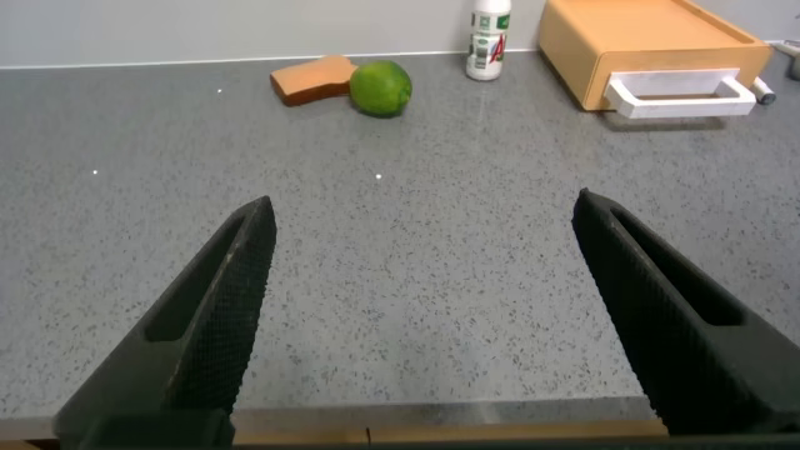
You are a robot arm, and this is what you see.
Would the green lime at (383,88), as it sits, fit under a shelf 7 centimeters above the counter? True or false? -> True
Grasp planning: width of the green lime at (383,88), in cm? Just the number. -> 7.7
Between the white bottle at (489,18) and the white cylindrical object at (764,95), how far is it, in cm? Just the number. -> 36.3
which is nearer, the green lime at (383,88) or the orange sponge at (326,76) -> green lime
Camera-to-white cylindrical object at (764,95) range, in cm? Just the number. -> 50.9
